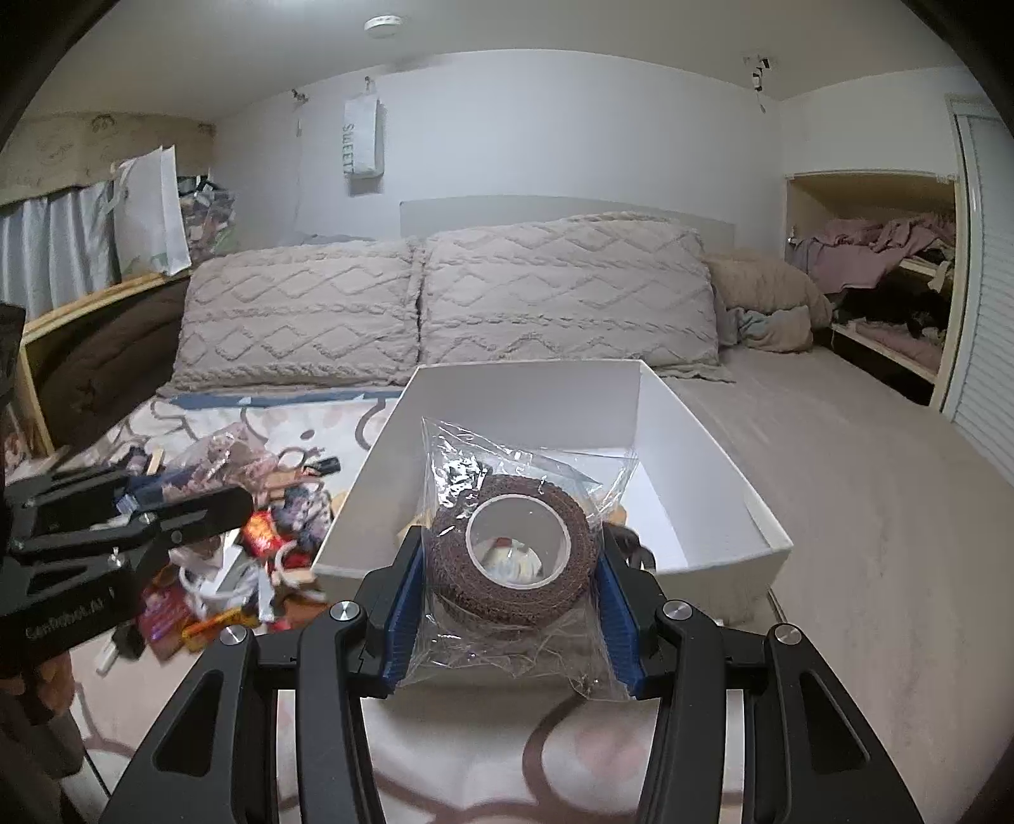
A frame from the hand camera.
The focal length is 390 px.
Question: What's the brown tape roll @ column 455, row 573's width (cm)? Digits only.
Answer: 4.3

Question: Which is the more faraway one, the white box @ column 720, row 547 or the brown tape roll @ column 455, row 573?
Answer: white box

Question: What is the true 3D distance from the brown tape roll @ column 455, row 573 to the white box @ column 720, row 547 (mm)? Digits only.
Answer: 233

